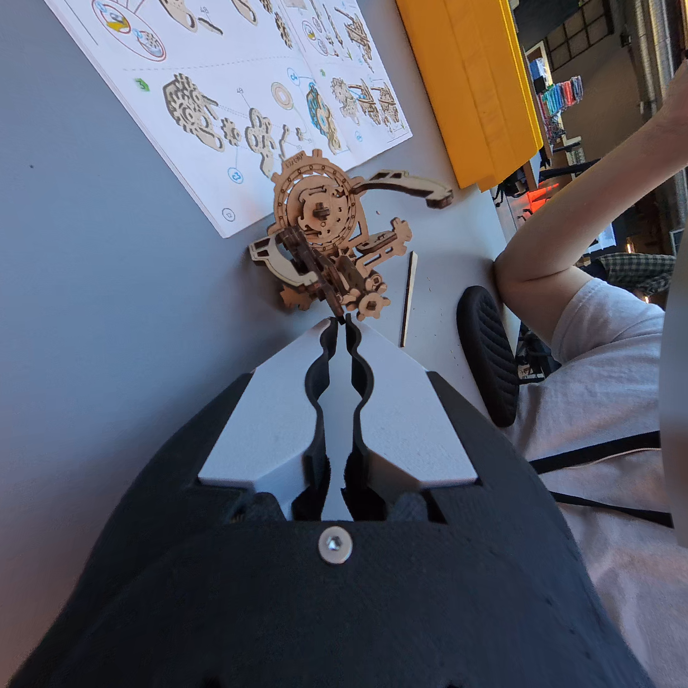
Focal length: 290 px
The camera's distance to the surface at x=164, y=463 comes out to 68 mm.
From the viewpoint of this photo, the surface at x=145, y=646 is 40 mm away.
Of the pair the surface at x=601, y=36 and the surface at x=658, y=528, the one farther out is the surface at x=601, y=36.
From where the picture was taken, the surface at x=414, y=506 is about 59 mm away.
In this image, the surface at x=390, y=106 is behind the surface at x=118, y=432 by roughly 211 mm.
